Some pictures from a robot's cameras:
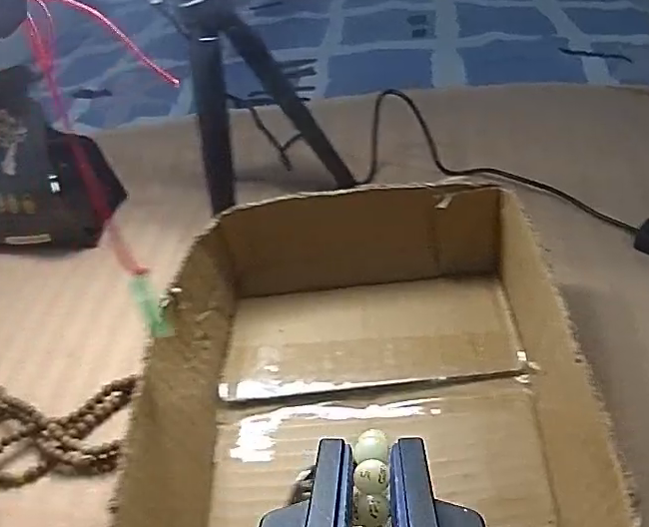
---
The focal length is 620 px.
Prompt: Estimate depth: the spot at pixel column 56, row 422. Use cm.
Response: 30.8cm.

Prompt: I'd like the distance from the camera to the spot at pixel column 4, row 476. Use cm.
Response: 29.1cm.

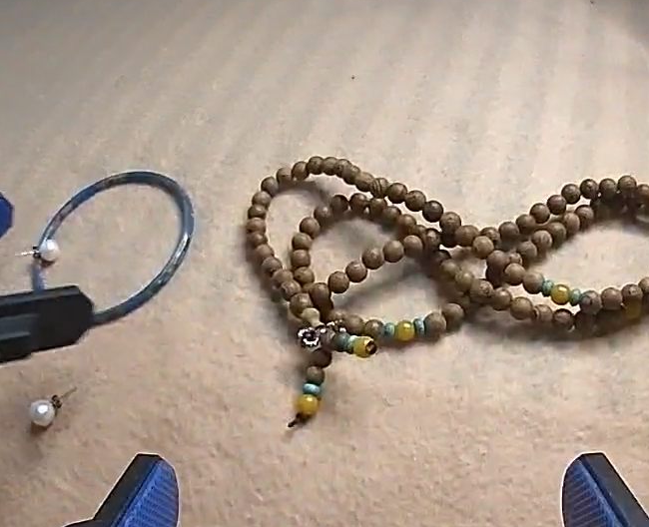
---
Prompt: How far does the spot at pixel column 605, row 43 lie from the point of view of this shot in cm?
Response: 24.1cm.

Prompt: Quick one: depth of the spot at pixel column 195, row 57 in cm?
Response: 28.6cm.

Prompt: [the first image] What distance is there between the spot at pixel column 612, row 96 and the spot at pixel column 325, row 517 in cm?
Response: 51.1cm.

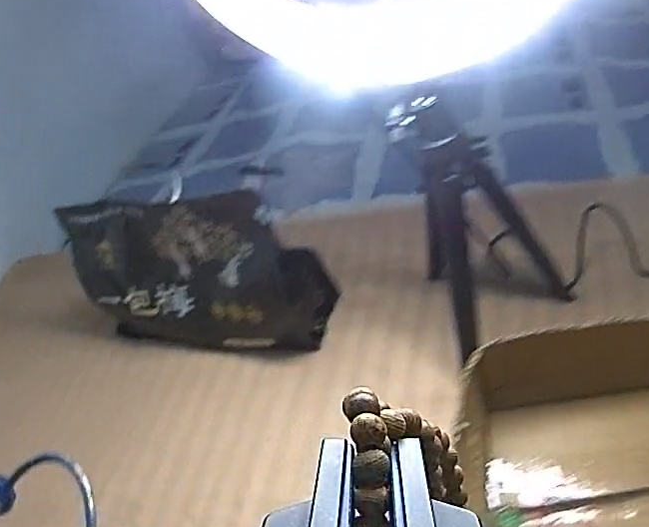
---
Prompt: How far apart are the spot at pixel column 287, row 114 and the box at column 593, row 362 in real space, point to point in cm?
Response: 66.1cm.

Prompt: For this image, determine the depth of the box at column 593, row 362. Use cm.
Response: 35.3cm.

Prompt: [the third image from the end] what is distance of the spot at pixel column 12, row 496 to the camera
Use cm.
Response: 28.4cm.

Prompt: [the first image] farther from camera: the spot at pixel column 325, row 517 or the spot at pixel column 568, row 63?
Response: The spot at pixel column 568, row 63.

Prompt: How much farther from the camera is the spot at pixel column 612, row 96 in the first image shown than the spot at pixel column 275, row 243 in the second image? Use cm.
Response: 28.3cm.

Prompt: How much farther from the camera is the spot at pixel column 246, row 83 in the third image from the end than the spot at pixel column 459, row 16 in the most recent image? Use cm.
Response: 36.3cm.

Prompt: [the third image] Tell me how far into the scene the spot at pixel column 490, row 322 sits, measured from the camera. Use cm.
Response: 45.7cm.

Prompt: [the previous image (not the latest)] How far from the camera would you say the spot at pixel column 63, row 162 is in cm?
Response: 26.1cm.

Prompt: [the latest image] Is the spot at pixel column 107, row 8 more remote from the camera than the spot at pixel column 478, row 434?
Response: Yes.

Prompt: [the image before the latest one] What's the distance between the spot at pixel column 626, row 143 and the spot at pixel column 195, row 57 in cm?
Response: 20.0cm.

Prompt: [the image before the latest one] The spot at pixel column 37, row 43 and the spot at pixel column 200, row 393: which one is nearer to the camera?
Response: The spot at pixel column 200, row 393.

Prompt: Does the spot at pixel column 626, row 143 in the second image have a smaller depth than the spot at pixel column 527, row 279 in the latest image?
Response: Yes.

